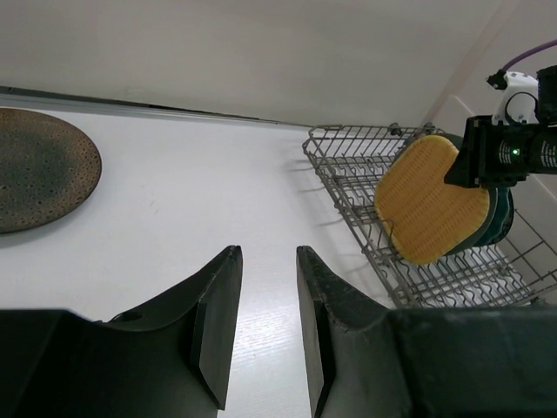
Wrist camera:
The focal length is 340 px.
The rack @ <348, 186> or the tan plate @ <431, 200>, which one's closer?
tan plate
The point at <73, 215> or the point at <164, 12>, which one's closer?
point at <73, 215>
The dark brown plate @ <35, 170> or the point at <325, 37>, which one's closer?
dark brown plate @ <35, 170>
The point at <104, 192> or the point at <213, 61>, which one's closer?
point at <104, 192>
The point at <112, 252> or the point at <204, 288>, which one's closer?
point at <204, 288>
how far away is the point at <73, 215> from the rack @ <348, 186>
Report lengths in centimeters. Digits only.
51
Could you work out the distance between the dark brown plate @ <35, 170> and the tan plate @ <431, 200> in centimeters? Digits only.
63
